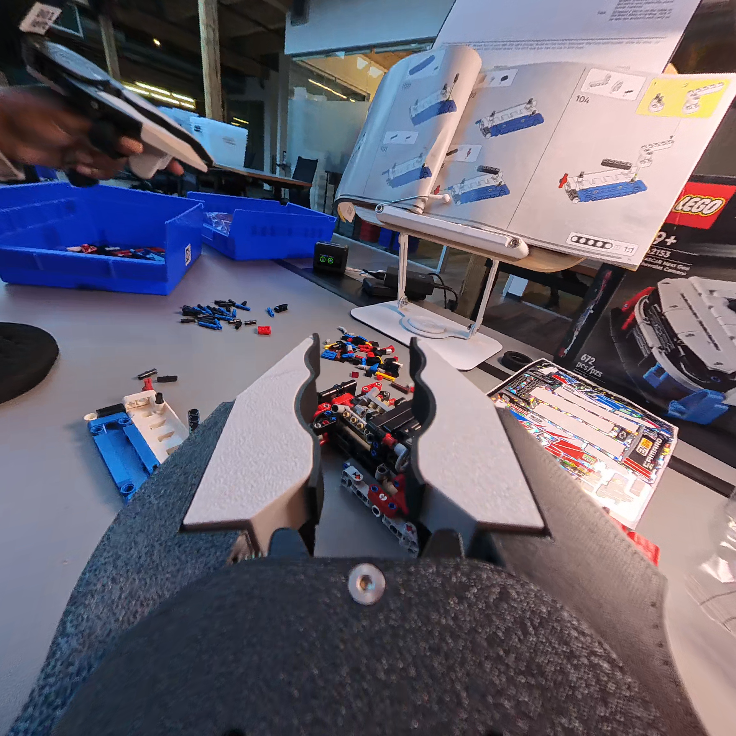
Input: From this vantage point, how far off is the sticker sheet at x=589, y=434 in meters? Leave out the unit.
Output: 0.313
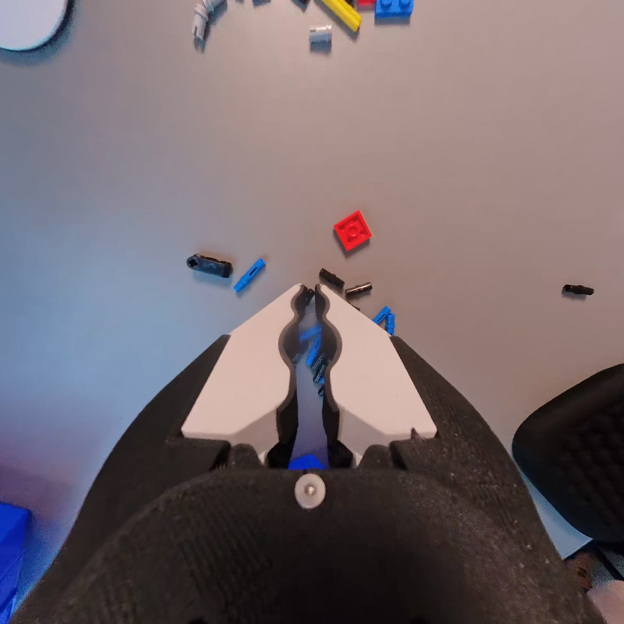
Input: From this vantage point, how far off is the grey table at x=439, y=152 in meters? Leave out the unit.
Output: 0.136
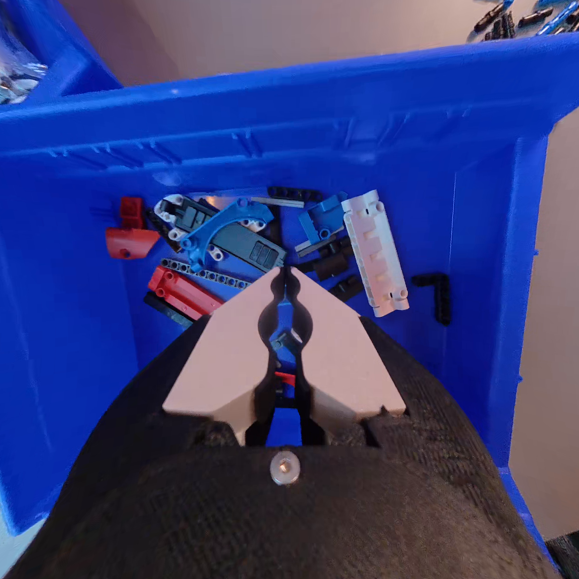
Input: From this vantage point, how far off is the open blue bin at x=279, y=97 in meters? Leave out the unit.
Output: 0.097
